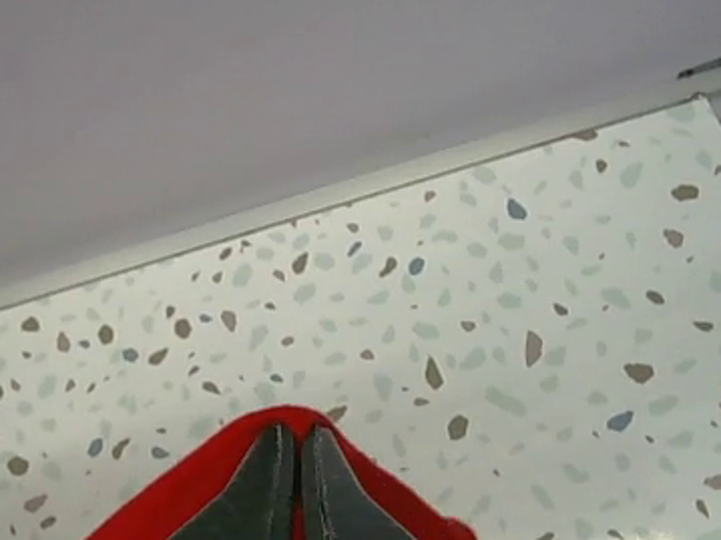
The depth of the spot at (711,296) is 575 millimetres.
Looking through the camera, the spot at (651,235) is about 605 millimetres away.
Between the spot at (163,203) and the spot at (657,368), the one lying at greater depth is the spot at (163,203).
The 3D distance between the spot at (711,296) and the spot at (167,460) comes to 418 millimetres.
